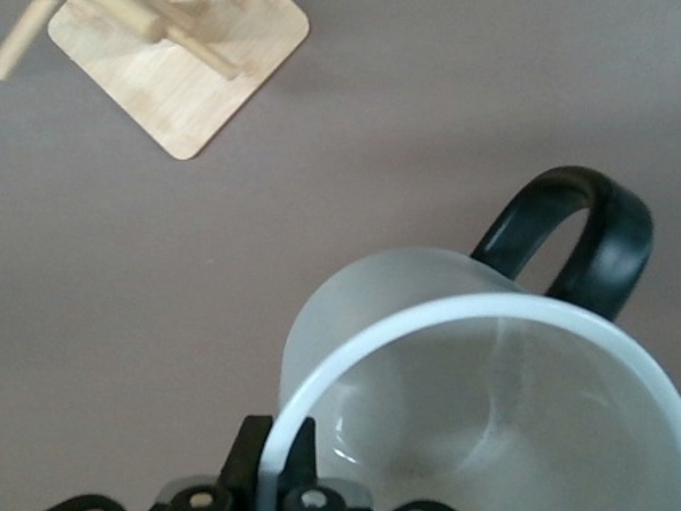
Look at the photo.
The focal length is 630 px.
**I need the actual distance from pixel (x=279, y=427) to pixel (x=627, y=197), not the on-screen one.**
Roughly 9.2 cm.

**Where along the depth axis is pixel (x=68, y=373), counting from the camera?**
57.2 cm from the camera.

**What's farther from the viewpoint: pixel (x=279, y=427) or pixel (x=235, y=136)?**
Pixel (x=235, y=136), it's more distant.

